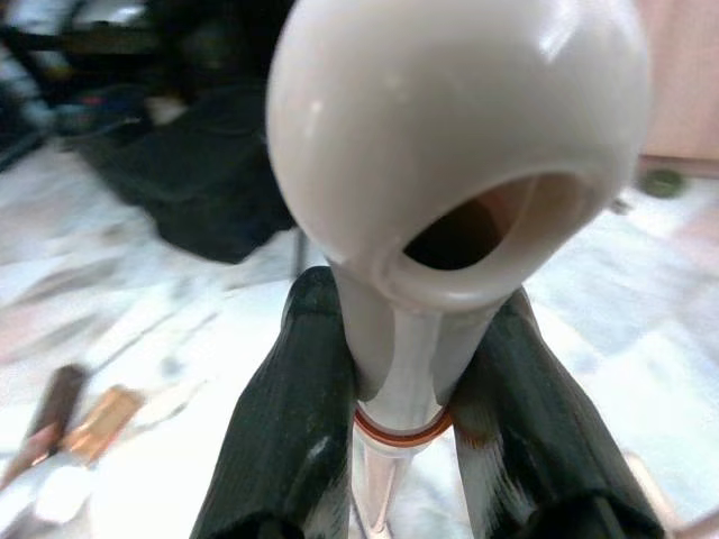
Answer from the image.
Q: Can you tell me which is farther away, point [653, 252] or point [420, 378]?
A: Point [653, 252].
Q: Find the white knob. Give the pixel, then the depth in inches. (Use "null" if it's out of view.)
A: [449, 156], 2.0 inches
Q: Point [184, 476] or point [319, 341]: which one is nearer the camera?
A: Point [319, 341].
